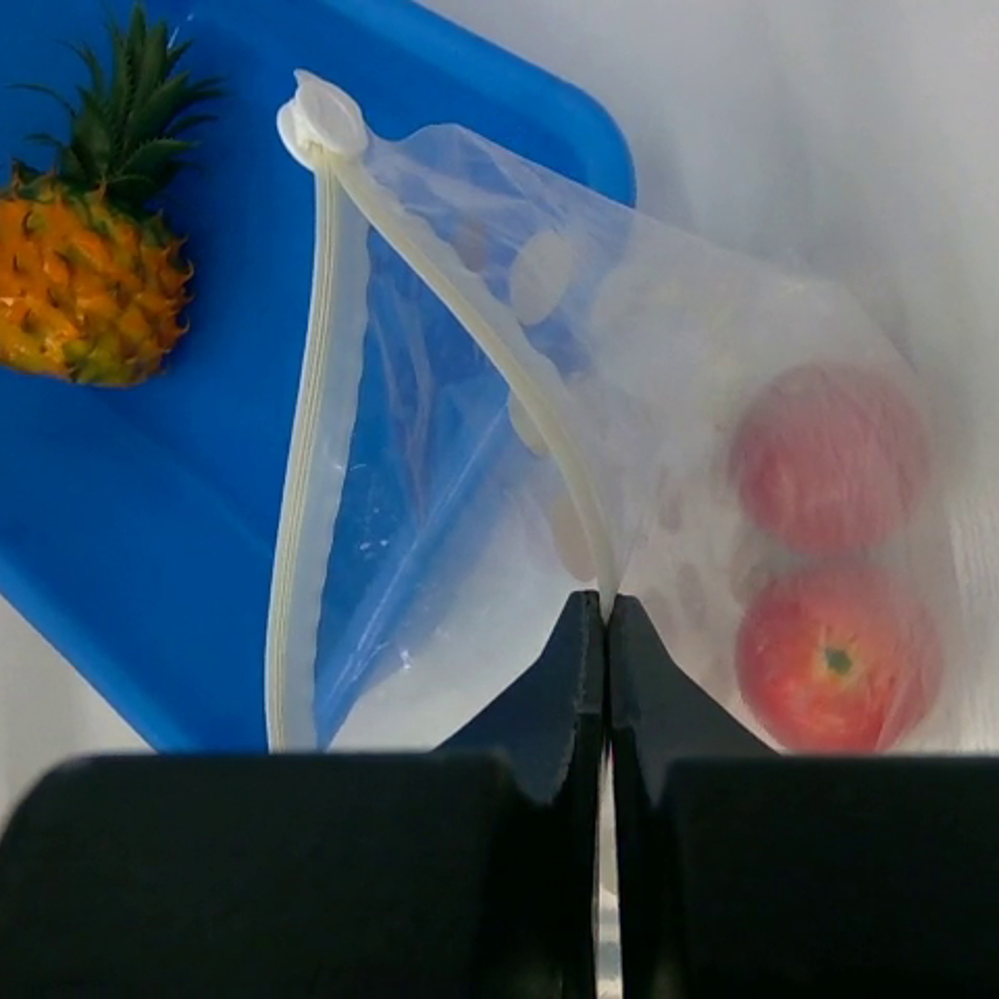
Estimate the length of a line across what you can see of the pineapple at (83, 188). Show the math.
Physical size ≈ 16.8 cm
Edges: (58, 378), (100, 64)
Apparent size = √((100 − 58)² + (378 − 64)²) = 317 px
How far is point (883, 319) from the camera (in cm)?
35.5
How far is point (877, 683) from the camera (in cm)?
30.4
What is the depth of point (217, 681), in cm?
36.3
